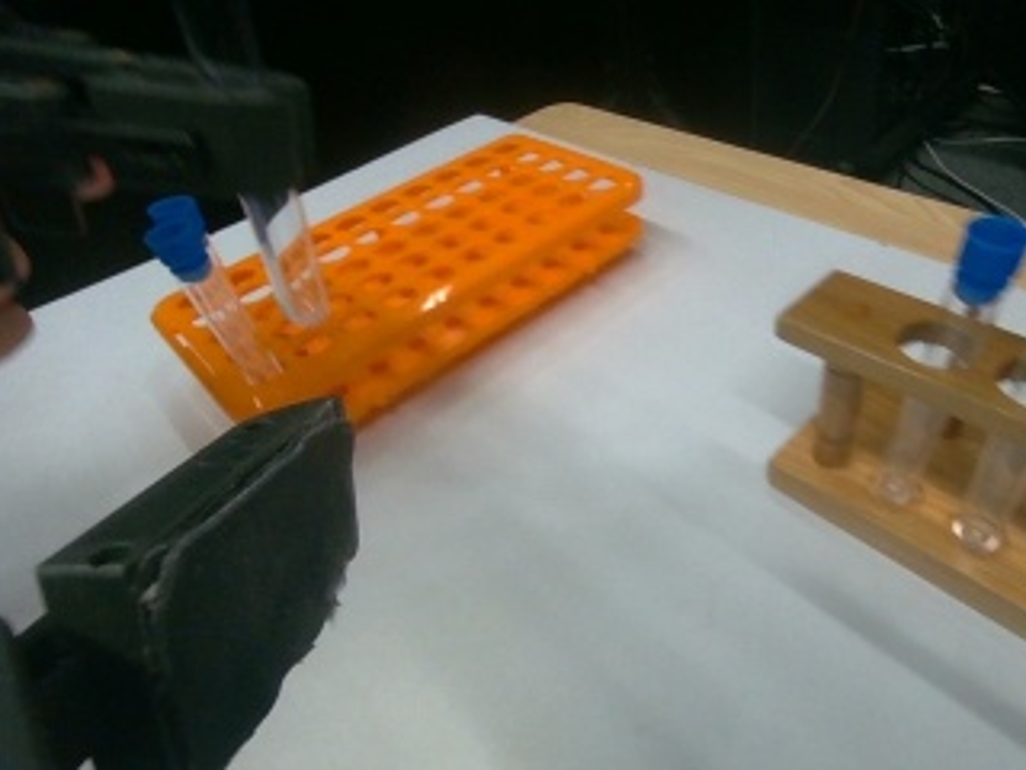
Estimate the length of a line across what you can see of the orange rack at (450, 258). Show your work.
True span ≈ 23.8 cm
Opposite edges: (205, 387), (640, 182)
Apparent span = √((640 - 205)² + (387 - 182)²) = 481 px
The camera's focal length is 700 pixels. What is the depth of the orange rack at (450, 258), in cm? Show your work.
Distance = focal length · true span / apparent span = 700 · 23.8 / 481 = 34.6 cm
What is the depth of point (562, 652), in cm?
23.8
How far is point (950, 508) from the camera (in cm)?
24.4
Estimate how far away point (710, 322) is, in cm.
36.5
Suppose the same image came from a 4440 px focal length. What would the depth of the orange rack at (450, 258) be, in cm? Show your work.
Distance = focal length · true span / apparent span = 4440 · 23.8 / 481 = 219.7 cm
